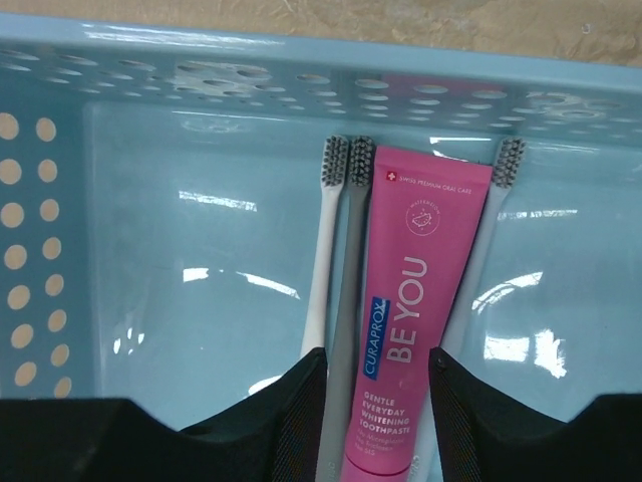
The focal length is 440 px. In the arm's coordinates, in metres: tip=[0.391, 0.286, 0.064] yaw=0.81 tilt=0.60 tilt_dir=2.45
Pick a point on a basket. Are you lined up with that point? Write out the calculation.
Basket: pixel (138, 133)
Where the gripper would land if lowered straight down: (380, 333)
Error right in the image: about -0.100 m
Error up in the image: about 0.077 m
Image right, in the arm's axes = (cos(yaw), sin(yaw)) = (cos(0.81), sin(0.81)) = (0.689, 0.724)
Image up, in the arm's axes = (-sin(yaw), cos(yaw)) = (-0.724, 0.689)
Move = error right * image right + error up * image up = -0.100 * (0.689, 0.724) + 0.077 * (-0.724, 0.689) = (-0.125, -0.019) m
Target = tip + move = (0.391, 0.286) + (-0.125, -0.019) = (0.266, 0.267) m
Distance to move = sqrt((-0.125)^2 + (-0.019)^2) = 0.126 m
Lined up (within 0.02 m)? 0.126 >= 0.02, so no
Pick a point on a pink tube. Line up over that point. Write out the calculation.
Pink tube: pixel (428, 196)
Where the gripper would land if lowered straight down: (380, 333)
Error right in the image: about 0.018 m
Error up in the image: about 0.052 m
Image right, in the arm's axes = (cos(yaw), sin(yaw)) = (cos(0.81), sin(0.81)) = (0.689, 0.724)
Image up, in the arm's axes = (-sin(yaw), cos(yaw)) = (-0.724, 0.689)
Move = error right * image right + error up * image up = 0.018 * (0.689, 0.724) + 0.052 * (-0.724, 0.689) = (-0.025, 0.049) m
Target = tip + move = (0.391, 0.286) + (-0.025, 0.049) = (0.366, 0.335) m
Distance to move = sqrt((-0.025)^2 + 0.049^2) = 0.055 m
Already lined up (within 0.02 m)? 0.055 >= 0.02, so no
